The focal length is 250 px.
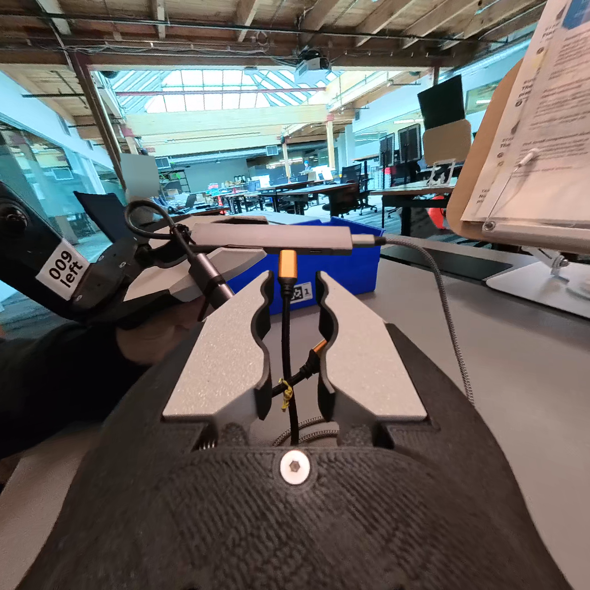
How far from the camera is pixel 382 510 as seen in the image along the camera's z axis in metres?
0.04

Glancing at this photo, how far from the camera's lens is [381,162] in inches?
112.32

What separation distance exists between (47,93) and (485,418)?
706.9cm

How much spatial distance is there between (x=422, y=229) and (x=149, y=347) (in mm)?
2973

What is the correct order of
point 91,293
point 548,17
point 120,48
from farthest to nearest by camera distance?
1. point 120,48
2. point 548,17
3. point 91,293

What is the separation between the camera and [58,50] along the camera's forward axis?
3.36 m

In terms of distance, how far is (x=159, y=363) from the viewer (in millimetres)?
77

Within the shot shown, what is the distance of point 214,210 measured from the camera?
2715mm

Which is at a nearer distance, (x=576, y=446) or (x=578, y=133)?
(x=576, y=446)

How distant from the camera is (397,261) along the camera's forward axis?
553 millimetres

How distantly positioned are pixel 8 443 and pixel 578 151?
61.4 cm

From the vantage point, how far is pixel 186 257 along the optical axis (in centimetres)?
16.4

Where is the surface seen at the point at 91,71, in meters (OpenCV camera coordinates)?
(-3.135, -3.447, 3.812)

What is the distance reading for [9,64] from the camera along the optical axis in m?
3.35

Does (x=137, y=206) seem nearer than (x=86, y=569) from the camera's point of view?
No

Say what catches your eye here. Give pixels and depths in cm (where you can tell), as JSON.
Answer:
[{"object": "grey braided cable", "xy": [443, 303]}, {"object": "blue bin", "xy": [353, 258]}, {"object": "orange-shelled plug", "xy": [288, 263], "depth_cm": 14.2}, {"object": "flat grey hub", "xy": [271, 237], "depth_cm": 15.9}]

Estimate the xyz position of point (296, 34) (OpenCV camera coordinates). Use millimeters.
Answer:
(26, -4812, 4579)

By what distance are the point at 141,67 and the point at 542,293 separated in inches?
231.17
